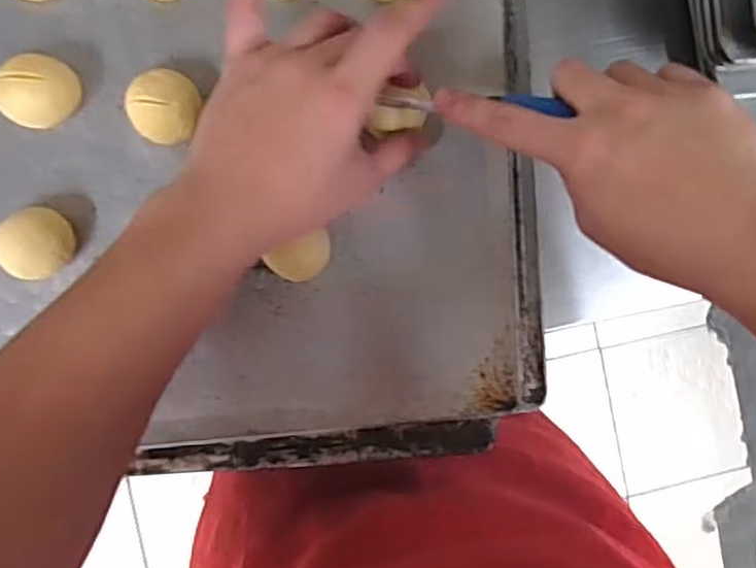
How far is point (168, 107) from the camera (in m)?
0.395
